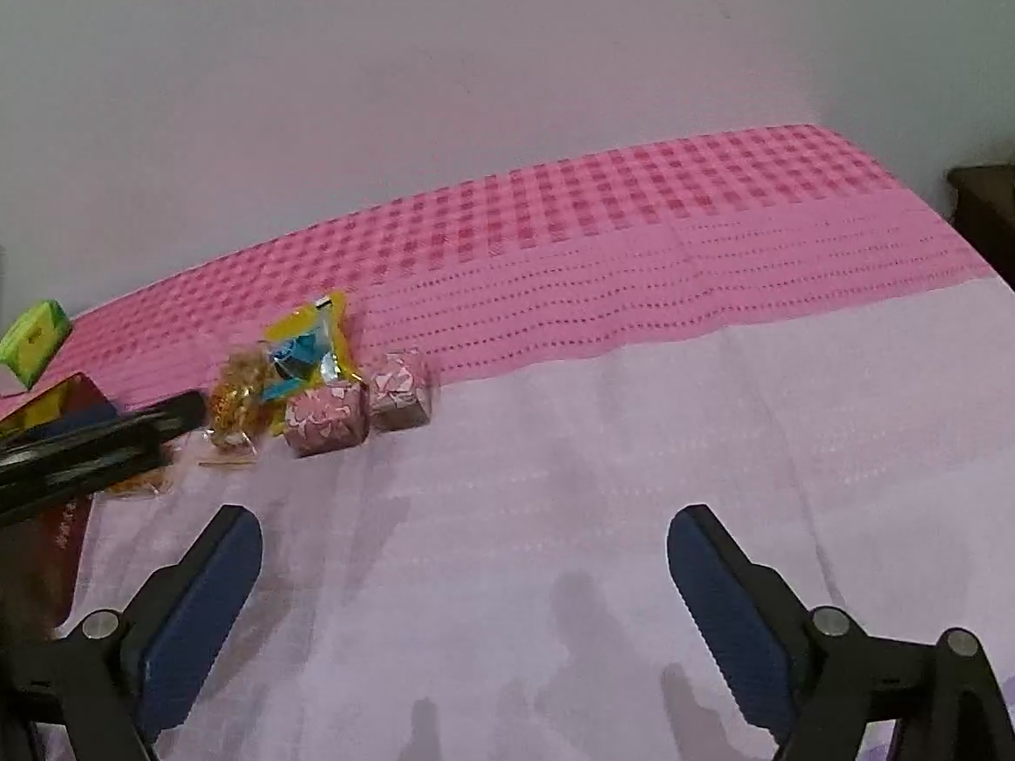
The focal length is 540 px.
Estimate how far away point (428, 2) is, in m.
0.422
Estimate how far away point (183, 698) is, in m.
0.067
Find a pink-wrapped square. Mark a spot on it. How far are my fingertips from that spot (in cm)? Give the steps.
Where the fingertips would meet: pixel (470, 511), depth ≈ 12.9 cm
Pink-wrapped square: pixel (323, 420), depth ≈ 30.7 cm
Forward = object depth - fingertip depth = 30.7 - 12.9 = 17.8 cm
Right of the fingertips ≈ -8.4 cm
Down from the fingertips ≈ -0.3 cm
Distance = √(forward² + right² + down²) = √(17.8² + (-8.4)² + (-0.3)²) = 19.7 cm
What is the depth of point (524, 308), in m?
0.362
